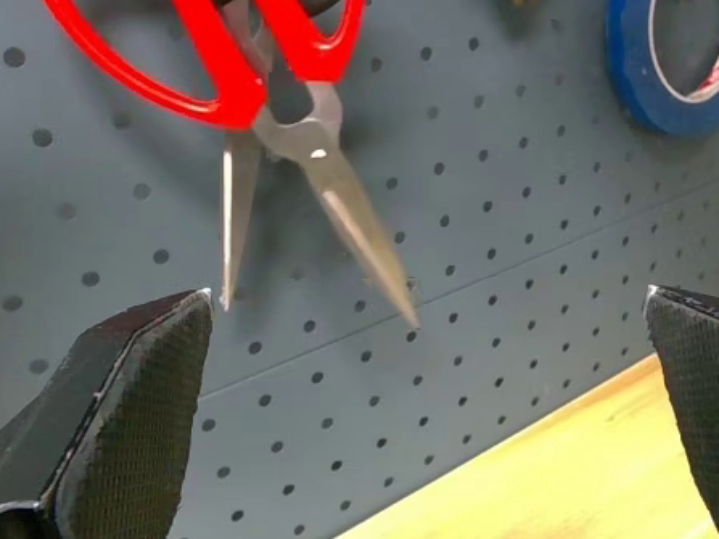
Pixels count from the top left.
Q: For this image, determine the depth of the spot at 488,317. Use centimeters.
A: It's roughly 33.3 centimeters from the lens.
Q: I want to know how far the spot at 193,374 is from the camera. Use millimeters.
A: I'd say 97 millimeters.
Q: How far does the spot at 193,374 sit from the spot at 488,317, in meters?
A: approx 0.254 meters
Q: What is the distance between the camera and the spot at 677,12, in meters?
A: 0.321 meters, roughly.
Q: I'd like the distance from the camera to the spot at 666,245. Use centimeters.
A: Estimated at 38.5 centimeters.
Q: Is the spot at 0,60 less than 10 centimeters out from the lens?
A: No.
